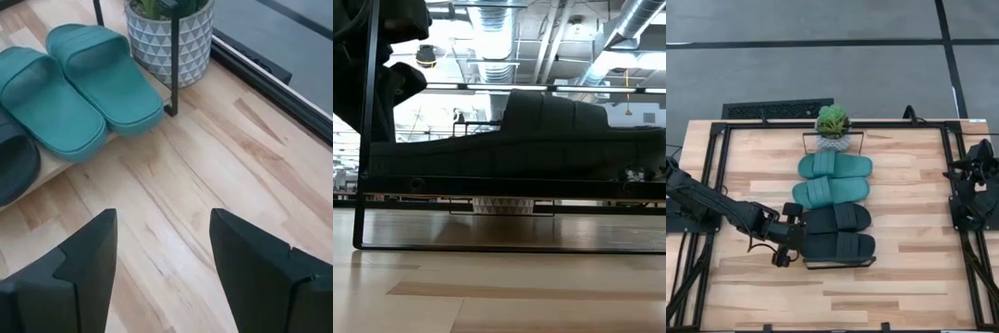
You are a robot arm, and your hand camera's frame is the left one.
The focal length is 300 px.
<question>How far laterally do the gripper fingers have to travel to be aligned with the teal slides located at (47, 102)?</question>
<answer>left 134 mm</answer>
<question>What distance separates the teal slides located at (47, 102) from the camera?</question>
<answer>~418 mm</answer>
